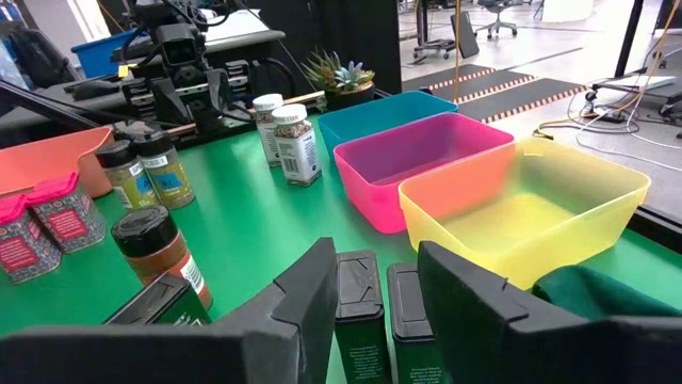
If the yellow bin located at column 526, row 207 gets towed away from the middle of the image, which side goes last, left or right?
left
Between the yellow bin located at column 526, row 207 and the image centre, which has the larger pixel x-coordinate, the centre or the object?
the object
